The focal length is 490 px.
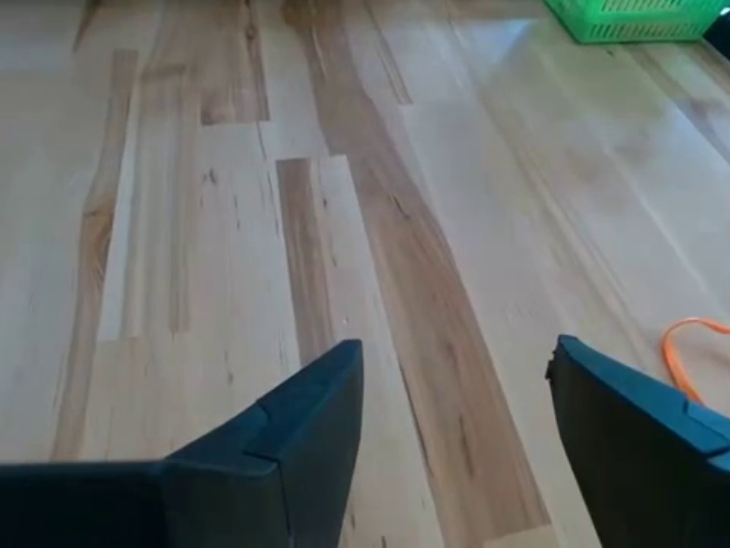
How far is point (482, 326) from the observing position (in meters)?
0.242

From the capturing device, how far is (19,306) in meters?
0.245

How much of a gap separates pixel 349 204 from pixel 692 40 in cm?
38.6

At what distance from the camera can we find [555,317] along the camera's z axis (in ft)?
0.804

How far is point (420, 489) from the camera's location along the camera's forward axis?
0.641 feet

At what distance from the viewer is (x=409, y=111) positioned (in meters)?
0.347

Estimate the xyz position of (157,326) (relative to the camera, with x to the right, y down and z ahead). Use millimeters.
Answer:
(-95, 24, 239)

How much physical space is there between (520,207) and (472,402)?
0.431 ft

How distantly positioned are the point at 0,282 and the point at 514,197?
274 mm

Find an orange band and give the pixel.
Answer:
[720,366]

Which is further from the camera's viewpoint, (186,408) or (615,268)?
(615,268)

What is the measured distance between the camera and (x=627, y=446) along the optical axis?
7.0 cm

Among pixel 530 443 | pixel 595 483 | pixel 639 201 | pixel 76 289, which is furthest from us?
pixel 639 201

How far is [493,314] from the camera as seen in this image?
0.806ft

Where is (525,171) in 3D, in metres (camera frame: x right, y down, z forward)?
(0.105, -0.067, 0.312)

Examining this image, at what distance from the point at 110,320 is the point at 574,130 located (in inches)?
12.24

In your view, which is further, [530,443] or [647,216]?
[647,216]

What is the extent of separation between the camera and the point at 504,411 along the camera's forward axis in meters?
0.215
